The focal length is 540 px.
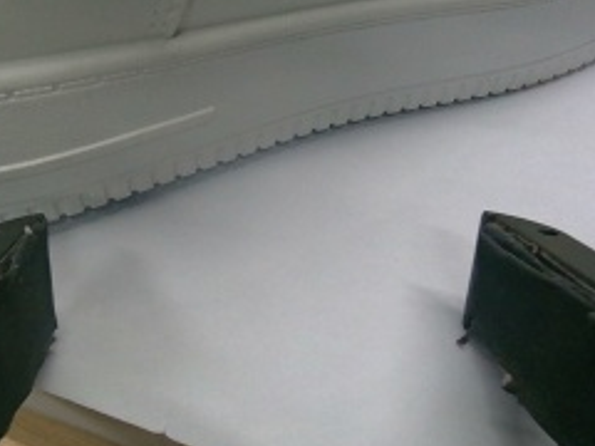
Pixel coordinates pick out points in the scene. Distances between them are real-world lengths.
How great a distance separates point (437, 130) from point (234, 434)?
9.4 centimetres

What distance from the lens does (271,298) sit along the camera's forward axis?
11.1cm

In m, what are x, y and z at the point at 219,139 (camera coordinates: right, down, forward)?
(-0.017, -0.018, 0.117)

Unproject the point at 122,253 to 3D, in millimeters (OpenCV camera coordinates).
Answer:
(-38, 7, 113)

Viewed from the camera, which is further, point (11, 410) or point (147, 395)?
point (147, 395)

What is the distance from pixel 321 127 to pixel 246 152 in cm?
2.0

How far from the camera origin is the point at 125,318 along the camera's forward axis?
0.104 metres

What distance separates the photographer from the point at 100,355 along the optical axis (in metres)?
0.099

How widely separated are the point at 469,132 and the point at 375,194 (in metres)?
0.035

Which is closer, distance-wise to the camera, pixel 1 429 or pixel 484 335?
pixel 1 429

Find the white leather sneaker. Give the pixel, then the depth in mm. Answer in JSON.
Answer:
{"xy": [184, 53], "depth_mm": 96}

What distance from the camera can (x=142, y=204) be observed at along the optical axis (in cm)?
12.2

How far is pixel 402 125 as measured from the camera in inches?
5.82

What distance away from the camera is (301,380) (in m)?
0.101

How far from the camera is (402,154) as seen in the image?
141 mm

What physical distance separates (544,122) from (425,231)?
2.11 inches

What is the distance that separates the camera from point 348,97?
12.8cm

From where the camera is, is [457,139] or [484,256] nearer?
[484,256]
